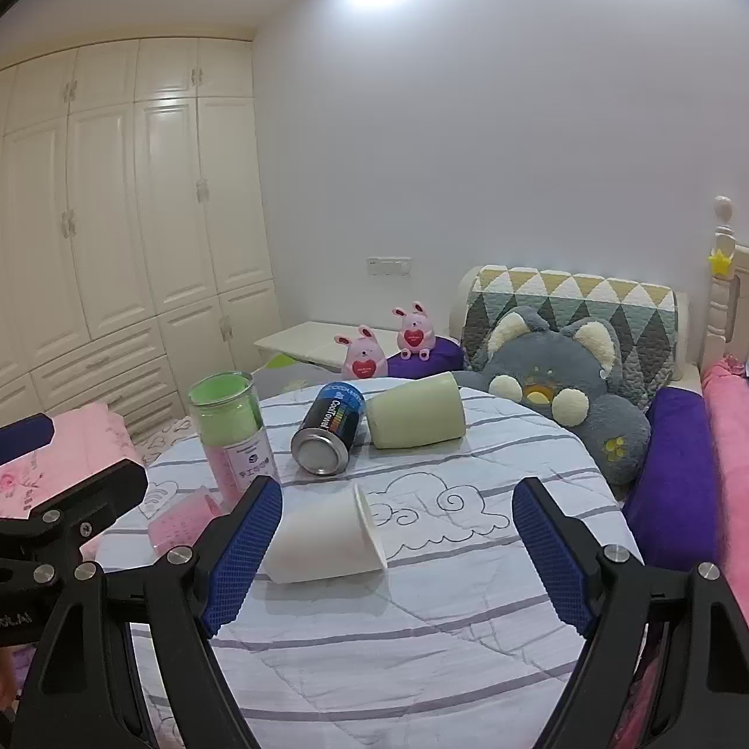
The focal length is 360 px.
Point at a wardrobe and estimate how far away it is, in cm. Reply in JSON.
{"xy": [100, 246], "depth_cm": 121.1}
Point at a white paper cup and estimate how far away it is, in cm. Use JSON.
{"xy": [328, 538], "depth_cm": 23.3}
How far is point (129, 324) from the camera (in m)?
1.44
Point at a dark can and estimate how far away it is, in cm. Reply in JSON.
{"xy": [321, 445], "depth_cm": 36.2}
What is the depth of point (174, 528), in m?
0.24
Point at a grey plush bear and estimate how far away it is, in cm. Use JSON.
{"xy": [563, 373], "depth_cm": 82.5}
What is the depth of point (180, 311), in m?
1.66
